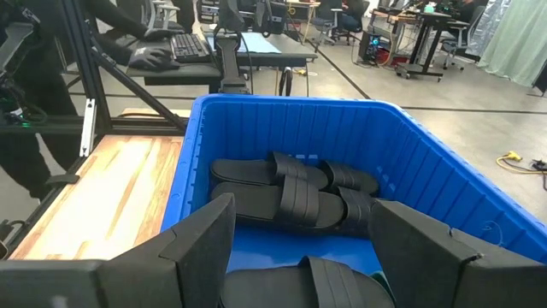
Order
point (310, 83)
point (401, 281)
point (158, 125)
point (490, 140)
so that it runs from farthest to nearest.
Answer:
point (310, 83), point (490, 140), point (158, 125), point (401, 281)

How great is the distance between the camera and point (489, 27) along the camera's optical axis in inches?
193.21

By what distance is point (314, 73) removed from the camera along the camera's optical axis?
426.7 centimetres

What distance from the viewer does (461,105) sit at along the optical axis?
11.895 ft

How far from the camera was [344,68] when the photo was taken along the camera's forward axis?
4.546 metres

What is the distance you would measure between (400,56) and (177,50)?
14.699 feet

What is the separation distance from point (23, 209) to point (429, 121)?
346.4 cm

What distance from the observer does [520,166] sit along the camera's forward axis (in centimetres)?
247.8

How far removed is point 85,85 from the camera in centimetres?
69.8

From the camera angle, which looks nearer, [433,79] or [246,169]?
[246,169]

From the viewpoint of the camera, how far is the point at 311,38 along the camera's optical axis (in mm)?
5539

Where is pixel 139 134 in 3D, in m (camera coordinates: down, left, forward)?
(-0.059, 0.387, 0.797)

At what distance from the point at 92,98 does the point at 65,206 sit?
0.305m

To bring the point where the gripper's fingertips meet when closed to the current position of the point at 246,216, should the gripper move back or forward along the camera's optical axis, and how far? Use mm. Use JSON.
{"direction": "forward", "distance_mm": 401}

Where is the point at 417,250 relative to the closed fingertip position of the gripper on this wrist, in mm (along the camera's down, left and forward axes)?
(7, -28, -36)

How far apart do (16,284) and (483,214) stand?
0.493 m

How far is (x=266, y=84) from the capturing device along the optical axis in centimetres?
356.8

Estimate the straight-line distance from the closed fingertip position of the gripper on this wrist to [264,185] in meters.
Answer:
0.467

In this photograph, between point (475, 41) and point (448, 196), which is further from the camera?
point (475, 41)

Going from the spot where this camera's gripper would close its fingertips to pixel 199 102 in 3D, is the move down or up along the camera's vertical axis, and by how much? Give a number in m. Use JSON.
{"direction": "up", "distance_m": 0.123}

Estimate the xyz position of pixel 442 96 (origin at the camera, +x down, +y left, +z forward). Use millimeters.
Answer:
(-832, -2376, 3878)

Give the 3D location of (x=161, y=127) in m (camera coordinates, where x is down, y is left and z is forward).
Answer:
(-0.083, 0.330, 0.815)

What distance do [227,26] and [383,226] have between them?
1.890ft

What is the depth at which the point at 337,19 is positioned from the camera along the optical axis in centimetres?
535.7

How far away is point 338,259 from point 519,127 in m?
3.870

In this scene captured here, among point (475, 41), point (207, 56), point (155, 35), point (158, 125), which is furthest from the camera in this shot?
point (475, 41)
